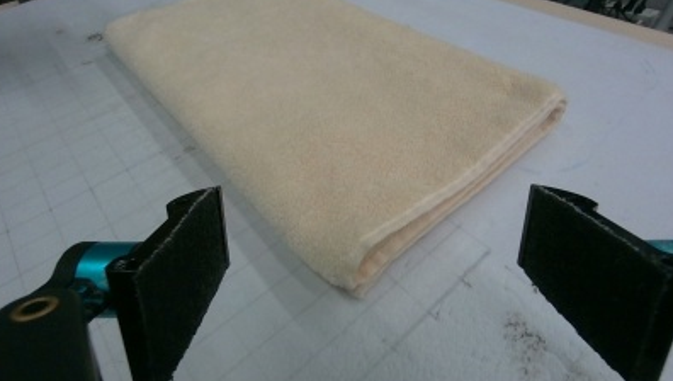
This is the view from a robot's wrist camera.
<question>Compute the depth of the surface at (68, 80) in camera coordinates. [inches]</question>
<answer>I'd estimate 12.8 inches.</answer>
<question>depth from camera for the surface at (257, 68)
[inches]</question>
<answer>10.5 inches from the camera.</answer>
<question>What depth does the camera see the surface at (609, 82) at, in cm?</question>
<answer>27.0 centimetres, roughly.</answer>
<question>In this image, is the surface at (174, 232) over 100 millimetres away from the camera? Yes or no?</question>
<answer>no</answer>
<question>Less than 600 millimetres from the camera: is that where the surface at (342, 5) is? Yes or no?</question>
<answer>yes</answer>
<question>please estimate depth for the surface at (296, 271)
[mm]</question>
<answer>Somewhere near 182 millimetres.</answer>
